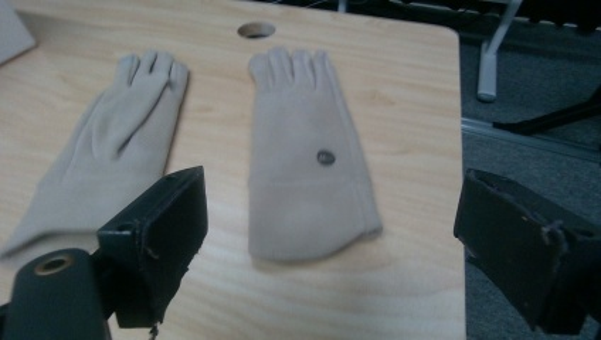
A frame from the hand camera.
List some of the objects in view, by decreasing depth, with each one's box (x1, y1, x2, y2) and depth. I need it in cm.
metal chair leg: [478, 0, 522, 102], 134.2 cm
beige glove: [0, 51, 189, 266], 24.5 cm
beige glove: [249, 48, 381, 261], 21.5 cm

